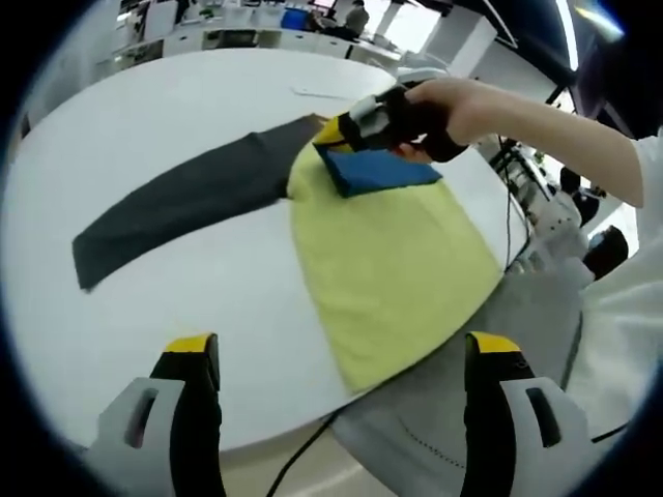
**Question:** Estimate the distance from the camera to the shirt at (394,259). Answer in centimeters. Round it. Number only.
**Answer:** 27

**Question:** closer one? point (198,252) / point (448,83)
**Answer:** point (448,83)

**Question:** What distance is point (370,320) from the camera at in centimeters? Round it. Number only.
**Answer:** 22

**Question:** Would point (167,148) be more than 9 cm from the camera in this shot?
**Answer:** yep

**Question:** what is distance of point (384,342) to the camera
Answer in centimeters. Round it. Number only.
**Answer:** 21

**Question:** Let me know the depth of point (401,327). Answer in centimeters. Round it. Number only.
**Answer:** 23

